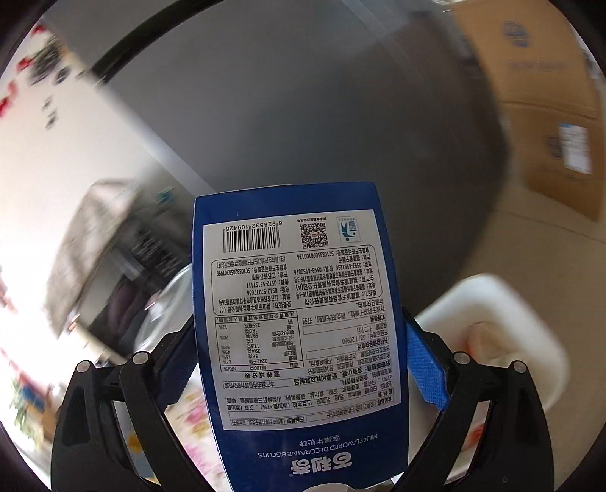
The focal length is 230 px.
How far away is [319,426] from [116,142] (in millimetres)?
1025

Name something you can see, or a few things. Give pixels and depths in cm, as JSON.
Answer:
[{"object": "white bin", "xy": [489, 318], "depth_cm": 25.2}, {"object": "blue biscuit box", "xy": [299, 322], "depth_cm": 9.0}]

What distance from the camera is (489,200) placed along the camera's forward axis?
50.1 cm

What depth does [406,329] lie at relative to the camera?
9.3 centimetres

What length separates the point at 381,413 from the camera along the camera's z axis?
8.0 centimetres

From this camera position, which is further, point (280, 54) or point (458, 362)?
point (280, 54)

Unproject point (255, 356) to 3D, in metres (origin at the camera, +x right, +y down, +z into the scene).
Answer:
(-0.019, 0.043, 0.084)

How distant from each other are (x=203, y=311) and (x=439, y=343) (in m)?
0.098

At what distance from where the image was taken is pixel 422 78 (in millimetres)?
327

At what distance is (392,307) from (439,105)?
478 millimetres

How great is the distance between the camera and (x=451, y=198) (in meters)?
0.421

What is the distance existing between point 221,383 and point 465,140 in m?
0.611

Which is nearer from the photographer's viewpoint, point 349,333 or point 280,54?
point 349,333

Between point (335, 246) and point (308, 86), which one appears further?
point (308, 86)

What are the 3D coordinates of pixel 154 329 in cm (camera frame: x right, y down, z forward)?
(-26.3, 14.6, 33.4)

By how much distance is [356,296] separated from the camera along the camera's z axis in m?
0.095

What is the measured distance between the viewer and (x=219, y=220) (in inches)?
3.90

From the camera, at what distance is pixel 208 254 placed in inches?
3.72
